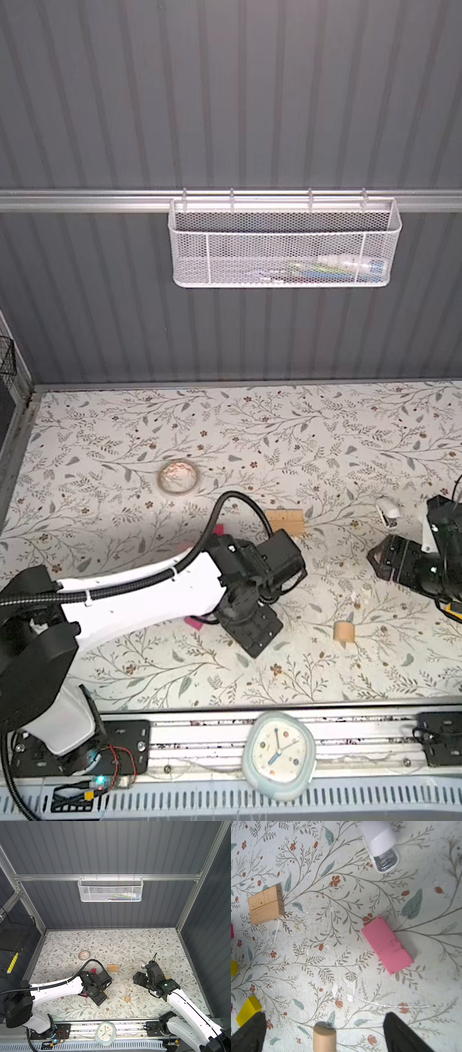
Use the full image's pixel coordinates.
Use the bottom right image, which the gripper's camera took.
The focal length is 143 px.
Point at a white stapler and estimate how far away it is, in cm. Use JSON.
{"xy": [380, 844], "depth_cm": 14.0}
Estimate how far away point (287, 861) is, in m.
0.254
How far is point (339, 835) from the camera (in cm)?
20.8
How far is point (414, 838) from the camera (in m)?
0.165
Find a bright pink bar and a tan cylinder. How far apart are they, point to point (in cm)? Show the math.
Bright pink bar: pixel (387, 945), depth ≈ 16.2 cm
Tan cylinder: pixel (324, 1040), depth ≈ 19.6 cm
Offset in the image plane ≈ 14.3 cm
Depth offset = 19.6 − 16.2 = 3.4 cm
Straight-line distance = √(offset in the image plane² + depth offset²) = √(14.3² + 3.4²) = 14.7 cm
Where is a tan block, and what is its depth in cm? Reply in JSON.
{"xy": [267, 907], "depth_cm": 25.5}
